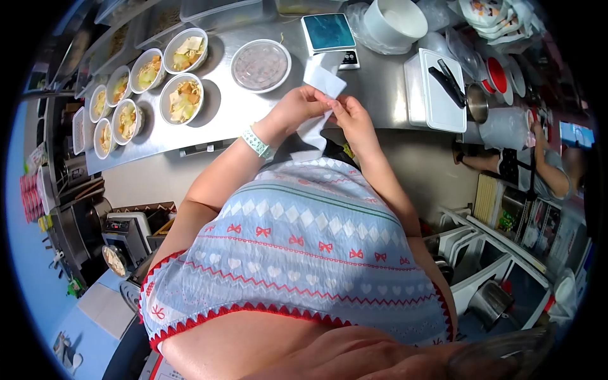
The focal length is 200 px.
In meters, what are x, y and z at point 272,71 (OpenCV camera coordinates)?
(-0.079, -0.316, 0.437)

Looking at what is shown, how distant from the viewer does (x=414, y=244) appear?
31.5 cm

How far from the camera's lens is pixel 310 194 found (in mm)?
260

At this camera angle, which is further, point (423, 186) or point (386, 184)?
point (423, 186)

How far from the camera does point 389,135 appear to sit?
1.296 m

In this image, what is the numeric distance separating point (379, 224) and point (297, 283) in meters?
0.136

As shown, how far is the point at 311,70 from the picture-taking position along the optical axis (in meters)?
0.290

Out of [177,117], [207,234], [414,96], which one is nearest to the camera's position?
[207,234]

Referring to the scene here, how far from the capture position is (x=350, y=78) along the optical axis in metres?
0.513

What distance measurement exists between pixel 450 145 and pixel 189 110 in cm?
198.4

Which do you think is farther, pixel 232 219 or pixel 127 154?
pixel 127 154

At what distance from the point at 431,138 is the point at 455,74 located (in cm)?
117.9

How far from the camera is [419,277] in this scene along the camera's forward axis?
199mm

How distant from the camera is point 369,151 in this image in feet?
1.101

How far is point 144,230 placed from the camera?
1085mm

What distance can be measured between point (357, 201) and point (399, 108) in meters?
0.478

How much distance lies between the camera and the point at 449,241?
3.463 feet

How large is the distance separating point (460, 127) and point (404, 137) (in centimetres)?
94.1

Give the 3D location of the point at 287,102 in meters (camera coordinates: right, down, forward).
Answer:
(-0.026, -0.160, 0.323)

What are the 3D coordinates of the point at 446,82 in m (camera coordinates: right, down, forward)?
(0.435, -0.330, 0.399)

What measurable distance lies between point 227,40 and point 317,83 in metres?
0.443

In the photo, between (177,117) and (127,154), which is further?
(127,154)

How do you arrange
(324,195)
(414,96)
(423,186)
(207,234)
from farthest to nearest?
(423,186) > (414,96) > (324,195) > (207,234)
